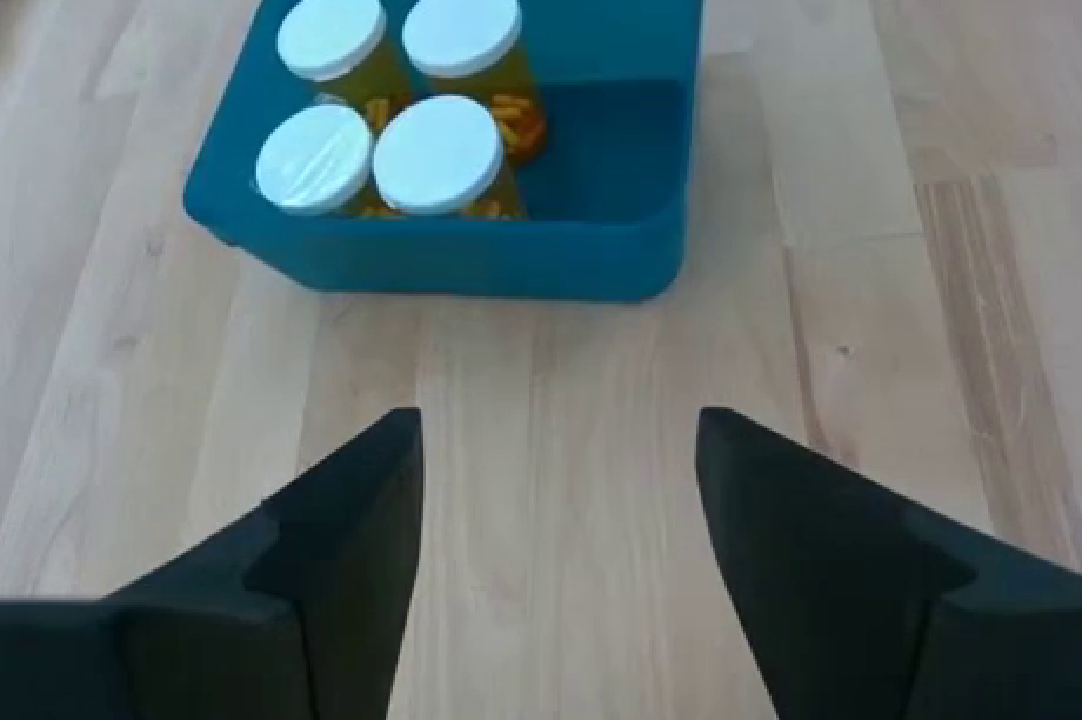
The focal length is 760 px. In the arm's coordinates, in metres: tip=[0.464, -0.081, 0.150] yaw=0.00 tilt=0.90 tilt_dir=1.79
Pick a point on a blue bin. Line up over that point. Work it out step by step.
Blue bin: at (643, 163)
Where the gripper would land: (659, 609)
Gap right in the image ≈ 0.011 m, ignoring height (the point only appears left of the landing spot because of the viewpoint)
Gap up in the image ≈ 0.168 m
Image right, in the arm's axes = (cos(yaw), sin(yaw)) = (cos(0.00), sin(0.00)) = (1.000, 0.000)
Image up, in the arm's axes = (-sin(yaw), cos(yaw)) = (0.000, 1.000)
Move = gap right × image right + gap up × image up = 0.011 × (1.000, 0.000) + 0.168 × (0.000, 1.000) = (0.011, 0.168) m
Target = tip + move = (0.464, -0.081) + (0.011, 0.168) = (0.475, 0.087) m
Length of the move = √(0.011² + 0.168²) = 0.168 m
Lined up before moving (within 0.02 m)? 0.168 ≥ 0.02, so no
